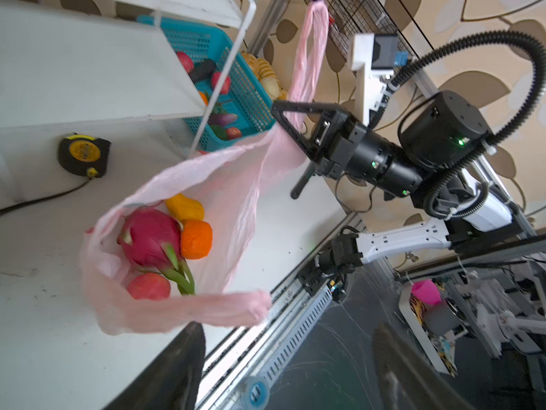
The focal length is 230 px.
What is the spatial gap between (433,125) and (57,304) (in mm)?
550

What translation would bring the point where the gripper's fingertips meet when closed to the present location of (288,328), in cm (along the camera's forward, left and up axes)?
(43.8, -3.2, -21.9)

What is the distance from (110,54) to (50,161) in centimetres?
20.6

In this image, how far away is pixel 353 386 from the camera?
0.557 meters

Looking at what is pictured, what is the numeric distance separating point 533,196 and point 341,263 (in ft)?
1.713

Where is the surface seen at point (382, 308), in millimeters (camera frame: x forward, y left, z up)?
(730, -364, -321)

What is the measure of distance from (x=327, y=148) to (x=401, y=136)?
0.090 meters

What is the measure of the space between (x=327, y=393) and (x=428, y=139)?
54.9 centimetres

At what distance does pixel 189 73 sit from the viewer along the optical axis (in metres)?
0.670

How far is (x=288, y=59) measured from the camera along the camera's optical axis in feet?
2.870

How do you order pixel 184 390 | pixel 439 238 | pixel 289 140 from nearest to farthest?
pixel 184 390
pixel 289 140
pixel 439 238

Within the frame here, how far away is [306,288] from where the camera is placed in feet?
1.982

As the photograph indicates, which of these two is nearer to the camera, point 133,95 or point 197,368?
point 197,368

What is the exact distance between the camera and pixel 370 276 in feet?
2.503

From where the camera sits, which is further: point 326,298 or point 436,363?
point 436,363

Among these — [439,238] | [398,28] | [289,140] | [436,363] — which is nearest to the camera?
[289,140]

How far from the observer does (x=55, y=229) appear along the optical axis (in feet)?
1.311

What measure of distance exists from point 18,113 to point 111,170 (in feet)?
0.619

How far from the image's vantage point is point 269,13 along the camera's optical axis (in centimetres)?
82.7

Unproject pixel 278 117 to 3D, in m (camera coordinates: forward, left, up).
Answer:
(0.279, -0.008, 0.100)

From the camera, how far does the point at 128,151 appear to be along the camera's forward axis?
511 millimetres

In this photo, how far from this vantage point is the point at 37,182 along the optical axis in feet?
1.354

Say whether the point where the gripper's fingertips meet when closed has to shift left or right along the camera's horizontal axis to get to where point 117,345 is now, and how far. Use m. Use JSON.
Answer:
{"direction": "left", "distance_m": 0.249}

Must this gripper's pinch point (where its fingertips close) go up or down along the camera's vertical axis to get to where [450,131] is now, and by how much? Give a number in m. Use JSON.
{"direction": "up", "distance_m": 0.120}

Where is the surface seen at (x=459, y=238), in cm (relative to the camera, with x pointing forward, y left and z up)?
(44.4, -38.7, -6.5)

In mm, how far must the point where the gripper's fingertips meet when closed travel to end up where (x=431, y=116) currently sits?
252

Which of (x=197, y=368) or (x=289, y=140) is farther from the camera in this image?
(x=289, y=140)
